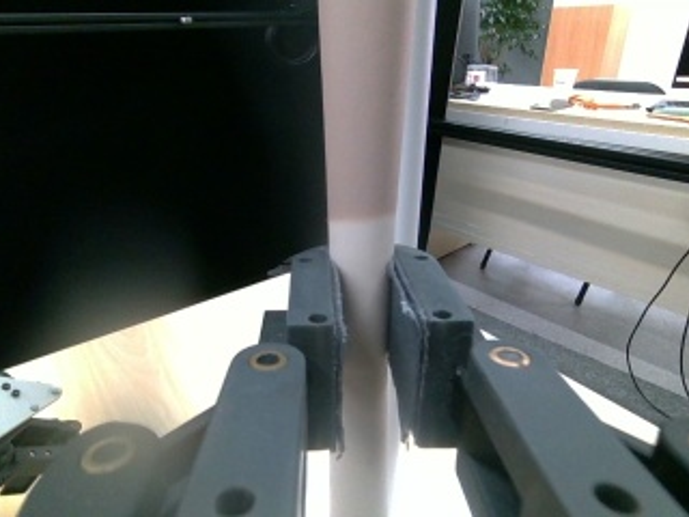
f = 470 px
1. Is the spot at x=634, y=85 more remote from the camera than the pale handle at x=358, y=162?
Yes
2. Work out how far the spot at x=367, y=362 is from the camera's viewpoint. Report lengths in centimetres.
10.1 centimetres
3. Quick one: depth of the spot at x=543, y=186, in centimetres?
151.7 centimetres
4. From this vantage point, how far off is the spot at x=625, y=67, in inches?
145.5 inches
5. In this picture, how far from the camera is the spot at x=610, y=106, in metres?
1.454 metres
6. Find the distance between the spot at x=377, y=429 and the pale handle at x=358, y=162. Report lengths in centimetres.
6.4 centimetres
